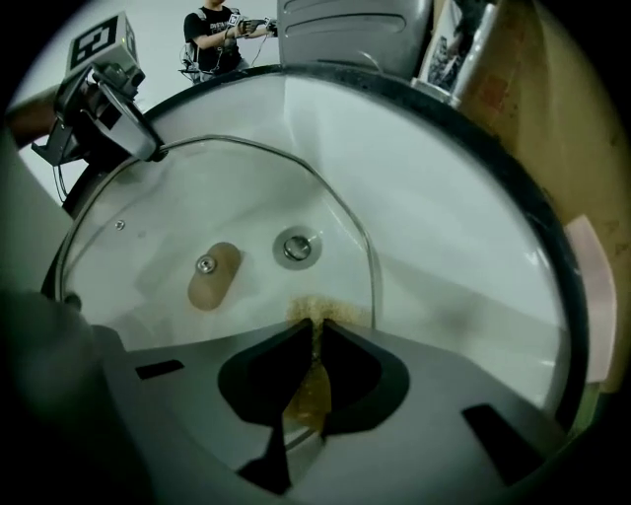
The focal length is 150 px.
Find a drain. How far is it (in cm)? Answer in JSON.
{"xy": [295, 249], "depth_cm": 17.9}
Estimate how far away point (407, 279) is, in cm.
12.8
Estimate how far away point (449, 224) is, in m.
0.081
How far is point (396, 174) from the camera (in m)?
0.102
